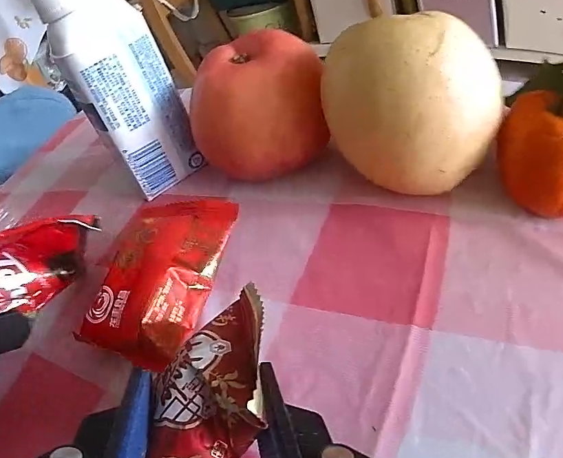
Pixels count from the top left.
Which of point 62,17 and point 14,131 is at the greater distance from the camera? Point 14,131
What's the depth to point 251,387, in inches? About 4.0 inches
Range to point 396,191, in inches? About 7.4 inches
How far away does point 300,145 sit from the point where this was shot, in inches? About 7.7 inches
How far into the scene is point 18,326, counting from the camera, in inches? About 6.0 inches
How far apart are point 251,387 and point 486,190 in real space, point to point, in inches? About 5.5 inches
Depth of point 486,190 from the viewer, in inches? About 6.9 inches
